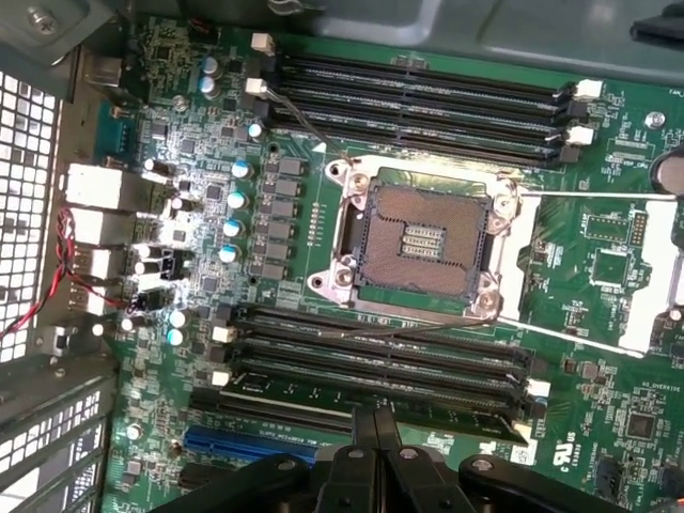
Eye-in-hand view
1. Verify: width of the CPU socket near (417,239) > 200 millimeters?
No
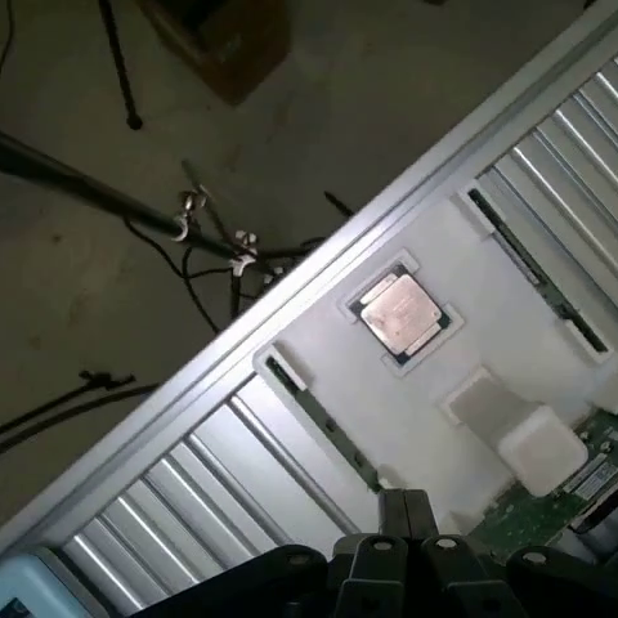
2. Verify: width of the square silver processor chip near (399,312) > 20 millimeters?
Yes
